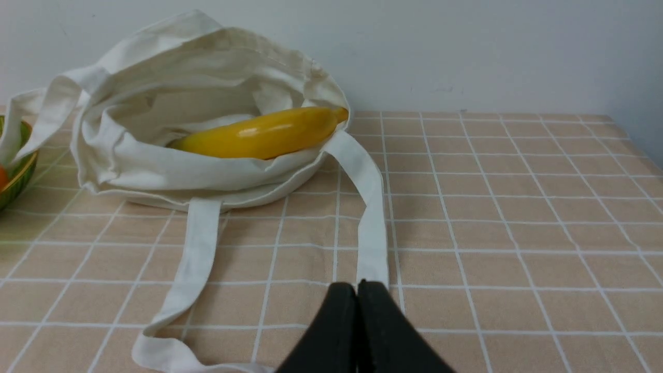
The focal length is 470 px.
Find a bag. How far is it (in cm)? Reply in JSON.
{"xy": [156, 171], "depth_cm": 38.5}
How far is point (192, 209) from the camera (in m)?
0.399
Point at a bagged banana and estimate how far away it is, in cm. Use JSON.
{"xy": [259, 135], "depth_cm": 40.7}
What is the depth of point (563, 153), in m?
0.539
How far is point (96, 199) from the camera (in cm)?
44.1
